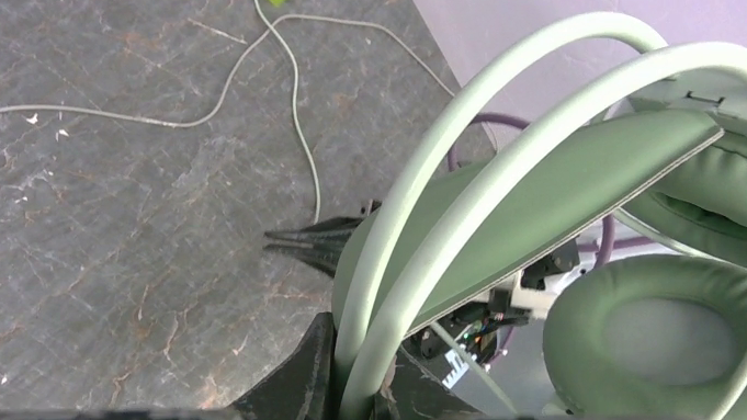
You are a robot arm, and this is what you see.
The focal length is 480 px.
### My fingers vs the pale mint-green over-ear headset seen at (703,171): how far apart, left to right?
right: 11.5 centimeters

### Align with the ear cushion seen at (600,388): left or right?
right

### Looking down the gripper's axis, how far ahead of the tips is the pale mint-green over-ear headset seen at (703,171)?
3.8 centimeters

